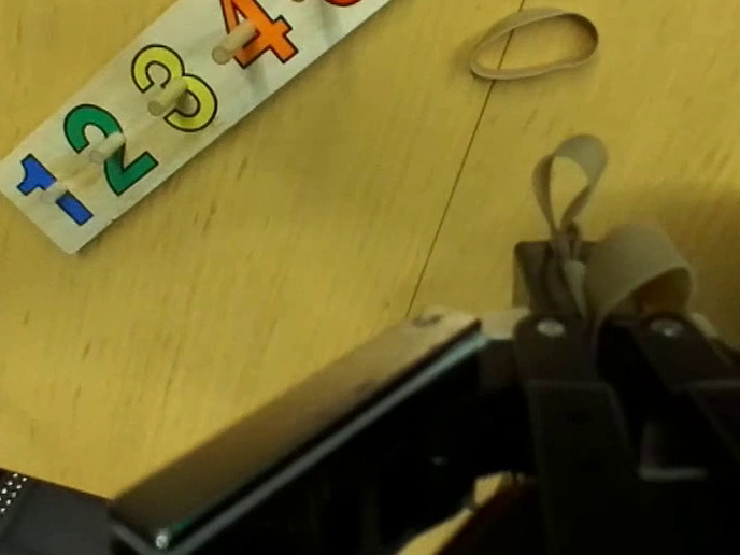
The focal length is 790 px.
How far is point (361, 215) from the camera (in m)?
0.373
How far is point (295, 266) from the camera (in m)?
0.388
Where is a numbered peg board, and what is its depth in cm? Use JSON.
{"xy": [72, 191], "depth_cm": 36.7}
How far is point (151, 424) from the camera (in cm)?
44.0
